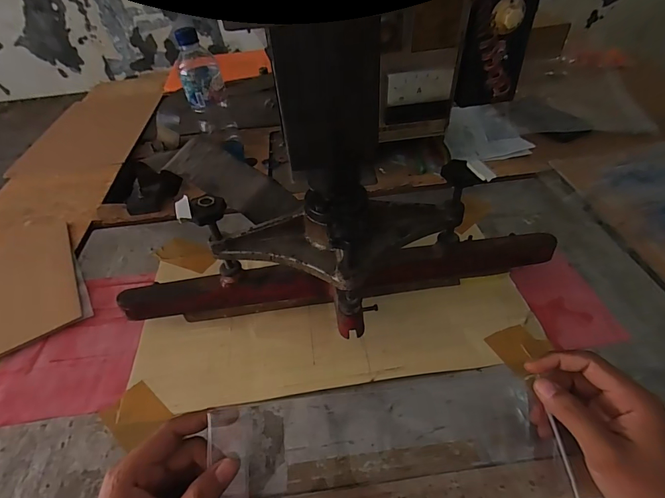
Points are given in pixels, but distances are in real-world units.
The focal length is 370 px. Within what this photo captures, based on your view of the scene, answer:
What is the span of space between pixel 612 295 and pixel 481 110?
0.495m

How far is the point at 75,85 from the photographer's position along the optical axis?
62.98 inches

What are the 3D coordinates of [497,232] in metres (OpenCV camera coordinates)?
(0.233, -0.023, 0.523)

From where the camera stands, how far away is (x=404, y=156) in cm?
67.8

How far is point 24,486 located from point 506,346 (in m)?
0.476

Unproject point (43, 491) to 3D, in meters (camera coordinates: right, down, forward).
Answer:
(-0.254, 0.213, 0.327)

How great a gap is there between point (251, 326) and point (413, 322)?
0.617 ft

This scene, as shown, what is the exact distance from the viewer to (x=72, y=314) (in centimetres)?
46.3

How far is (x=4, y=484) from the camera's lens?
333 mm

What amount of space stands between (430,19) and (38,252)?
641 millimetres

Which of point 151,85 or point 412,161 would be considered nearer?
point 412,161

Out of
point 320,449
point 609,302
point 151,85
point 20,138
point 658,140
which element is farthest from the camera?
point 151,85

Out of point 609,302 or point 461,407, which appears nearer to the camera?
point 461,407

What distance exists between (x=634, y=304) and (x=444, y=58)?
0.389 metres

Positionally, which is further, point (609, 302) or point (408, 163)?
point (408, 163)

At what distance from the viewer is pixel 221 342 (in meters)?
0.423

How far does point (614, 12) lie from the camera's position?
1.544m

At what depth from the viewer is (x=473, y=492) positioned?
30.8 centimetres

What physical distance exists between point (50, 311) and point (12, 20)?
1.596 meters

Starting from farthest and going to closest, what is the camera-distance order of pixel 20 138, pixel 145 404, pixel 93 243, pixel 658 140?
pixel 20 138 → pixel 658 140 → pixel 93 243 → pixel 145 404

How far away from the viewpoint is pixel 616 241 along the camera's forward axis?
50.0 cm

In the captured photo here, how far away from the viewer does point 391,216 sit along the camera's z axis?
363 millimetres

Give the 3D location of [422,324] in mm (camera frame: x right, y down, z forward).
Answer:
(102, 86, 425)
